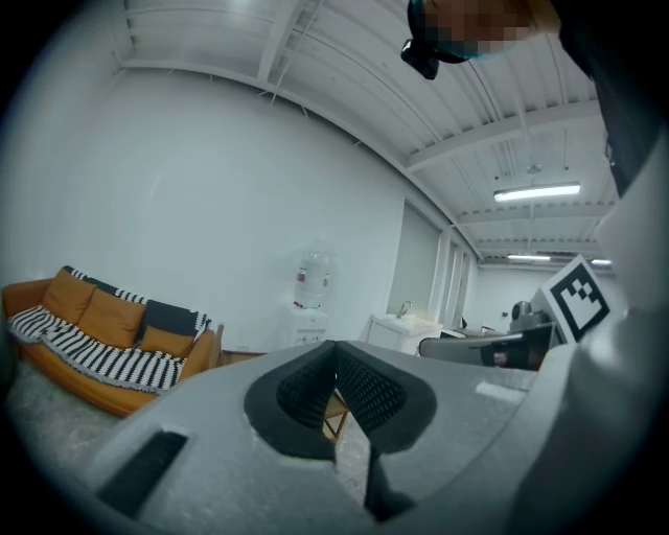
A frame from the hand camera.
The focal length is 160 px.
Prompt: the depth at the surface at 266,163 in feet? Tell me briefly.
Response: Estimated at 3.8 feet.

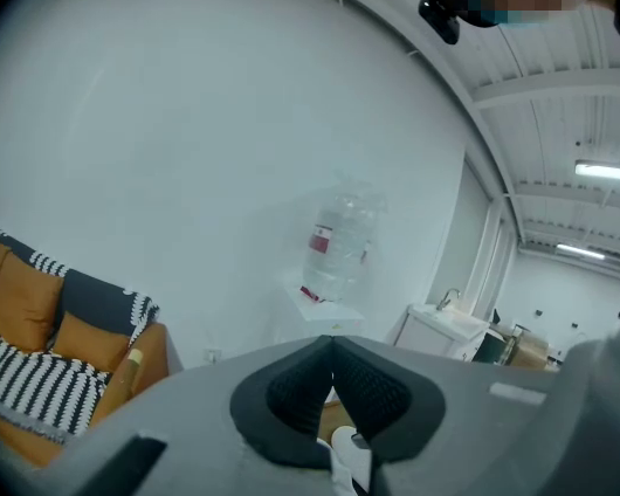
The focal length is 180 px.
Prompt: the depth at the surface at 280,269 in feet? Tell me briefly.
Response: Estimated at 2.7 feet.

